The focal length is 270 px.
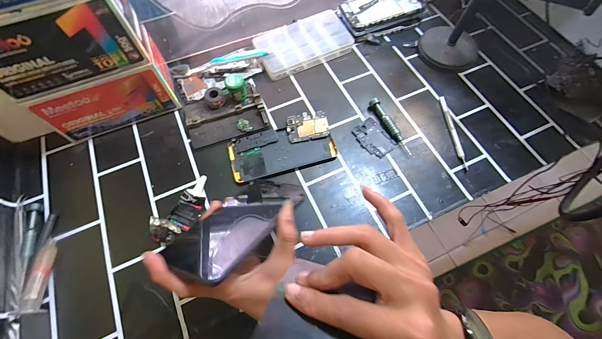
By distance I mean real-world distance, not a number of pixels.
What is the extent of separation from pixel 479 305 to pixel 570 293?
13.79 inches

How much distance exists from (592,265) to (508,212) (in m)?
0.400

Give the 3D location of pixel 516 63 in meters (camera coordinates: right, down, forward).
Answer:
(0.408, -0.200, 0.507)

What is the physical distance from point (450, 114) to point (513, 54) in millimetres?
213

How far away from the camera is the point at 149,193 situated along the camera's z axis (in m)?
0.396

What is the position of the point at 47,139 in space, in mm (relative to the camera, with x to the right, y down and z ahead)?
(-417, -50, 440)

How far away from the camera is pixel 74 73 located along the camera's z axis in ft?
1.131

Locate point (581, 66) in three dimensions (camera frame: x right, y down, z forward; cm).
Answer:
(44.4, -16.3, 42.4)

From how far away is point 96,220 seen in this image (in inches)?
14.91

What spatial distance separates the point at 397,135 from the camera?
0.427 m

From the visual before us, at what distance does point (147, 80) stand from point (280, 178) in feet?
0.796

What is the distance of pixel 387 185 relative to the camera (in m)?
0.402

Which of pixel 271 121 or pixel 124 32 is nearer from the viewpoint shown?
pixel 124 32

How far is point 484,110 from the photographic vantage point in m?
0.459

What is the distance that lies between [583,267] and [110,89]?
170.7 centimetres

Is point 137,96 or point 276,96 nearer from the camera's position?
point 137,96

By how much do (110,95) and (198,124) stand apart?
124mm

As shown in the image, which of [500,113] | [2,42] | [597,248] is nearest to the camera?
[2,42]

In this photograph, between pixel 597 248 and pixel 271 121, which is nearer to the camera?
pixel 271 121

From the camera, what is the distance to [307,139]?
0.430 metres

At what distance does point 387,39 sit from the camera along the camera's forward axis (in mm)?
529

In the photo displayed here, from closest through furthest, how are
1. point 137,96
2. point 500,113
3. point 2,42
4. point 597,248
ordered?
1. point 2,42
2. point 137,96
3. point 500,113
4. point 597,248

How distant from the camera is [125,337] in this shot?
32.0 centimetres
